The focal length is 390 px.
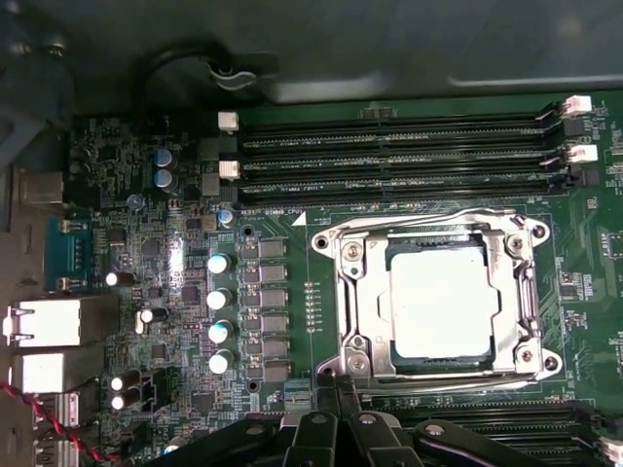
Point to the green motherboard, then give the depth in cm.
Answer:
(293, 253), 16.7 cm

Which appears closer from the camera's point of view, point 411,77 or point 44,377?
point 44,377

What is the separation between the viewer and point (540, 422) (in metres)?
0.157

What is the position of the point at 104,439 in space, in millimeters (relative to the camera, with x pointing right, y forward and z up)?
(-87, 160, -84)

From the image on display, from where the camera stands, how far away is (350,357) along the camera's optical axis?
0.524 feet

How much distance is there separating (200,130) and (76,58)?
5.3cm

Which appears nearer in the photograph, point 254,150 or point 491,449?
point 491,449

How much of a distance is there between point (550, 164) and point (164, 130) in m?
0.170

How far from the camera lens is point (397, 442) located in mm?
96

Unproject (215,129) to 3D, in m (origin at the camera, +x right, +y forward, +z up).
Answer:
(-0.043, 0.173, 0.049)

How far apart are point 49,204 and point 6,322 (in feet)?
0.152

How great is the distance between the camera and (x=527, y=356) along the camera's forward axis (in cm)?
15.7

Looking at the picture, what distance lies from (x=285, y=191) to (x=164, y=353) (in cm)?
8.8

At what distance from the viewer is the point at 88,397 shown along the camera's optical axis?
15.6 cm

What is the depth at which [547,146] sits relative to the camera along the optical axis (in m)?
0.164

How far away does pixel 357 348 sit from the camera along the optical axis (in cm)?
16.0

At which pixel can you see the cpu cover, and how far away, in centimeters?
(362, 293), 16.1 centimeters

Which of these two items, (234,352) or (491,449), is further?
(234,352)

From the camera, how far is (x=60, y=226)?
0.165 metres
